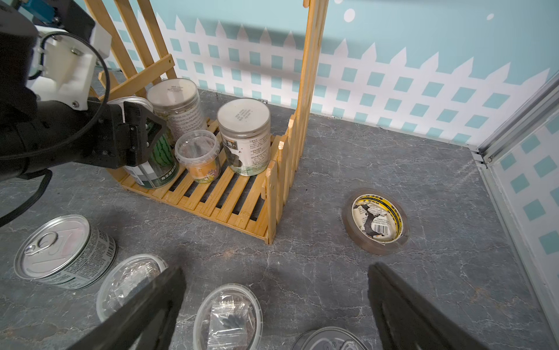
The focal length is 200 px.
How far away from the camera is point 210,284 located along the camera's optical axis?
0.908 ft

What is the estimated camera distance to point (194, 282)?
0.913 feet

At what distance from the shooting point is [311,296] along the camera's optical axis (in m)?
0.270

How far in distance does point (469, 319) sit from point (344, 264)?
163 millimetres

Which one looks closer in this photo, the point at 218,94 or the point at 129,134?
the point at 129,134

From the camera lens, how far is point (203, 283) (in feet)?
0.909

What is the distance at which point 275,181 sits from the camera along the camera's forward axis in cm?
20.7

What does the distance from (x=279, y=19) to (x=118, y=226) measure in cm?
49.7

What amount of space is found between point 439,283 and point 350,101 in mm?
397

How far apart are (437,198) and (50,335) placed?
0.613 m

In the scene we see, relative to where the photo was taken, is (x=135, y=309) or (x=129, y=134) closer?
(x=135, y=309)

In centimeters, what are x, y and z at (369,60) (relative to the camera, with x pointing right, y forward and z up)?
(21.1, 43.8, 22.7)

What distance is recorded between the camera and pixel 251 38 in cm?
48.4

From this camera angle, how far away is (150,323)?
0.083 m

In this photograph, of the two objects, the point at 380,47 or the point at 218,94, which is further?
the point at 218,94

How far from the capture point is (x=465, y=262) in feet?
0.988

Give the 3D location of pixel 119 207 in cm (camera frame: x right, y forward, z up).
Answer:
(-27.6, 34.6, -6.2)
